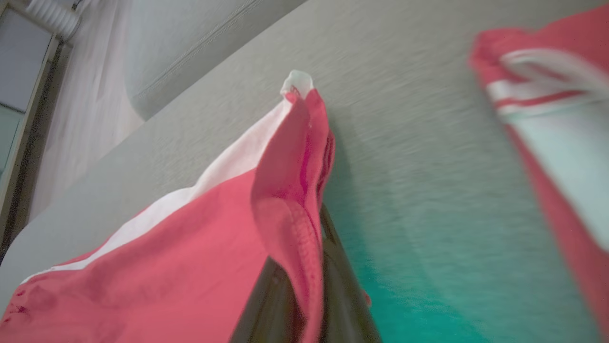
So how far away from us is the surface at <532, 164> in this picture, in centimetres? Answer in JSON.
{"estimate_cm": 9.2}

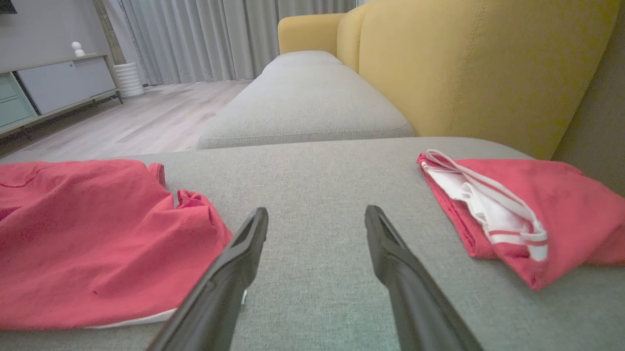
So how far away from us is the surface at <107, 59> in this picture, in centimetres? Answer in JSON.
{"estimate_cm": 232.1}

